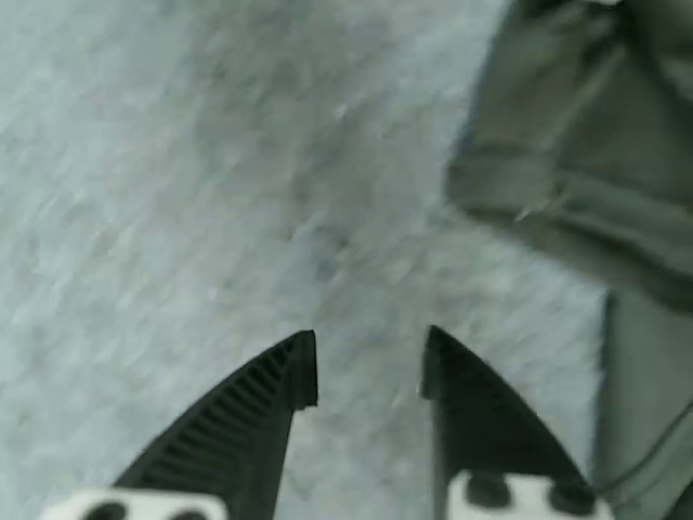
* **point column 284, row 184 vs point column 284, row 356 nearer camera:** Point column 284, row 356
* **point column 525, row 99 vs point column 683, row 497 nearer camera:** Point column 525, row 99
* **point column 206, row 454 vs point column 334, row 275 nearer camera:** Point column 206, row 454
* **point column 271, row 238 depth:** 16.3 centimetres
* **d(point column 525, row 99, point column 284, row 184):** 7.6 centimetres
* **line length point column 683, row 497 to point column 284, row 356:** 18.5 centimetres
